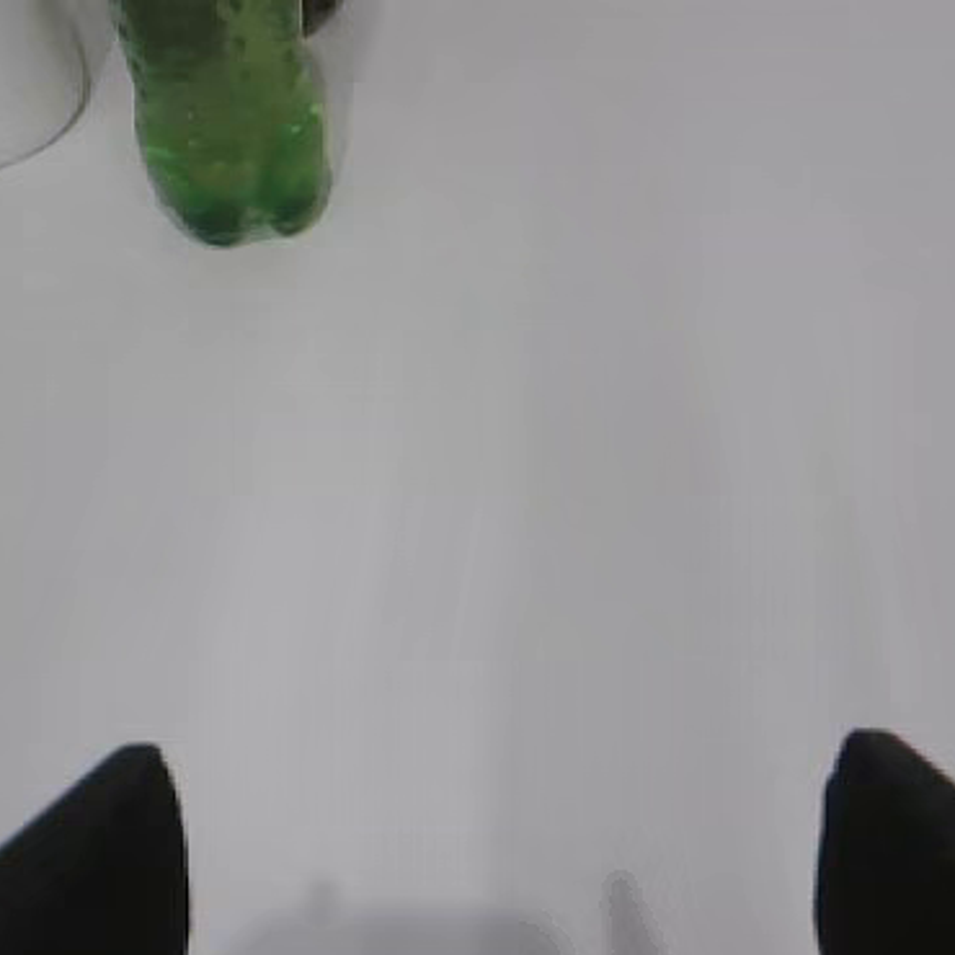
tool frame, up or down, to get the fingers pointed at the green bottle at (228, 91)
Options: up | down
up
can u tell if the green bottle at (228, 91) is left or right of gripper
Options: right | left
left
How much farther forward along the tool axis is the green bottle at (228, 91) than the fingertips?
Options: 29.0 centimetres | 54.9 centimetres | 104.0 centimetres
29.0 centimetres
